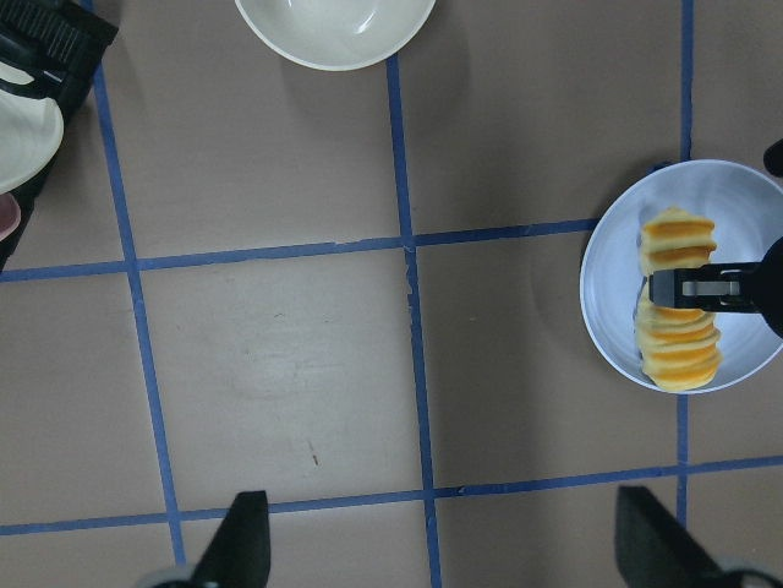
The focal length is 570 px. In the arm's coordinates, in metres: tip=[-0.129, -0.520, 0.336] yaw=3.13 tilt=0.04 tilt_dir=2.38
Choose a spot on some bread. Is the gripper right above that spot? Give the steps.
Bread: at (675, 337)
Going straight down, the gripper lands at: (400, 307)
Gap right in the image: about 0.214 m
Gap up in the image: about -0.020 m
Image right, in the arm's axes = (cos(yaw), sin(yaw)) = (cos(3.13), sin(3.13)) = (-1.000, 0.012)
Image up, in the arm's axes = (-sin(yaw), cos(yaw)) = (-0.012, -1.000)
Move = gap right * image right + gap up * image up = 0.214 * (-1.000, 0.012) + (-0.020) * (-0.012, -1.000) = (-0.214, 0.023) m
New position = tip + move = (-0.129, -0.520) + (-0.214, 0.023) = (-0.343, -0.497) m
Length of the move = sqrt((-0.214)^2 + 0.023^2) = 0.215 m
Lined up (within 0.02 m)? 0.215 >= 0.02, so no
